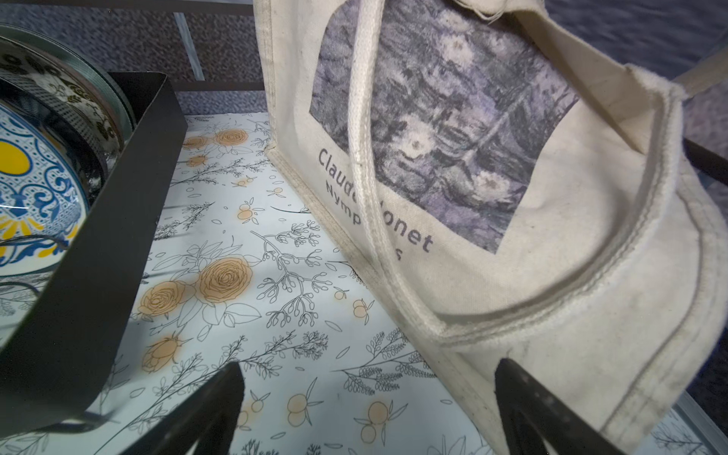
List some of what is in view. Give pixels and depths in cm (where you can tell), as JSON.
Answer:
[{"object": "rack wall", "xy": [98, 276], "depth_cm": 13.5}, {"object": "blue-yellow bowl", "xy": [31, 185]}, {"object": "cream tote bag", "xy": [512, 276], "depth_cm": 13.5}]

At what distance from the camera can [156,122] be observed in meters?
0.223

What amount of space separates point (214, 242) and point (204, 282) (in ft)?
0.124

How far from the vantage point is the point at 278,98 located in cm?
24.8

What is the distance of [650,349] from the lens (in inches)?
4.81

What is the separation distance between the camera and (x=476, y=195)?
158 mm

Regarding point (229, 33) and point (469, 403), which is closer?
point (469, 403)

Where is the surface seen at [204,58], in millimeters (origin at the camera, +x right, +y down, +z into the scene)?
(-227, -221, 353)

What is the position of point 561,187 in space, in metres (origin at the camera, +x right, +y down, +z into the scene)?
(0.117, -0.024, 0.153)

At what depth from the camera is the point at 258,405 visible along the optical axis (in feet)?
0.484

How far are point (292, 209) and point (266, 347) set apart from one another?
125mm

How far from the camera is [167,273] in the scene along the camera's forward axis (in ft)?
0.644

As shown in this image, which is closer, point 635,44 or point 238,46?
point 635,44

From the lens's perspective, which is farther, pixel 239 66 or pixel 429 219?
pixel 239 66

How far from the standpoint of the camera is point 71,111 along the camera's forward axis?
0.577 feet

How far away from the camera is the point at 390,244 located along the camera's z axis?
5.52 inches

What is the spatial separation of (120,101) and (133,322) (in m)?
0.182

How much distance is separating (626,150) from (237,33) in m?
0.445
